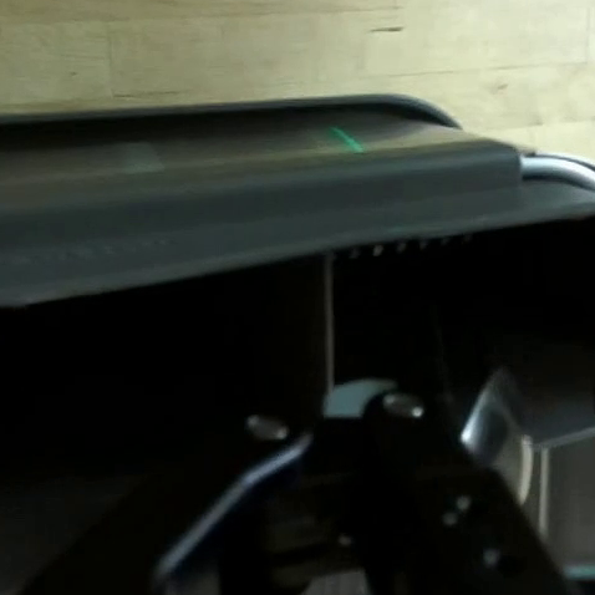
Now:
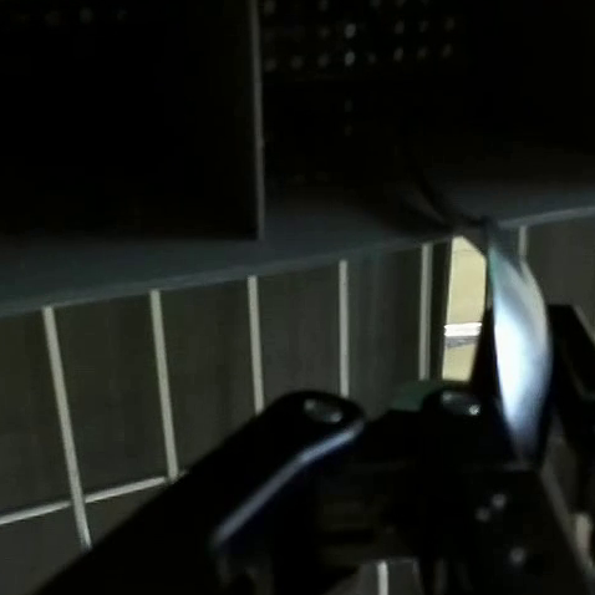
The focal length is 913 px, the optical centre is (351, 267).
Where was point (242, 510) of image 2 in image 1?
on the gripper
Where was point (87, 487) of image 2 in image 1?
out of view
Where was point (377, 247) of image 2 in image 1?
hidden
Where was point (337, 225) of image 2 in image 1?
hidden
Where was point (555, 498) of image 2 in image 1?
on the gripper
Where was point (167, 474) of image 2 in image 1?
out of view
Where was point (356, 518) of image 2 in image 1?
on the gripper
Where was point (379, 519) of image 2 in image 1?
on the gripper
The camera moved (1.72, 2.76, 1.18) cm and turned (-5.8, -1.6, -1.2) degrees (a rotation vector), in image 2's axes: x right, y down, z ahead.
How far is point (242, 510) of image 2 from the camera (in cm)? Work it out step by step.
In image 1: it moves with the camera, so can't triangulate
Depth ~ 10.2 cm
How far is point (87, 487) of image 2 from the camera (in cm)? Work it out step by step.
In image 1: out of view, so can't triangulate
Depth ~ 28.4 cm
